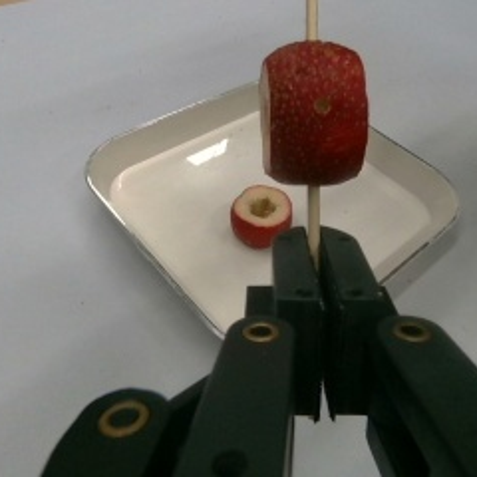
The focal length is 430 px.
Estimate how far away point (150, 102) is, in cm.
28.3
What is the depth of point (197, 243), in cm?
20.8
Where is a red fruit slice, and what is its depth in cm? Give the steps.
Pixel: (315, 102)
Edge pixels: (314, 42), (314, 183)
Span in pixels = 183 - 42 = 141 px
Real span ≈ 2.8 cm
Distance = focal length · real span / span in pixels = 430 · 2.8 / 141 = 8.5 cm
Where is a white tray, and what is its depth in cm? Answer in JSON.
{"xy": [171, 171], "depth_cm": 23.9}
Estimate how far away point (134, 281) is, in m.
0.194
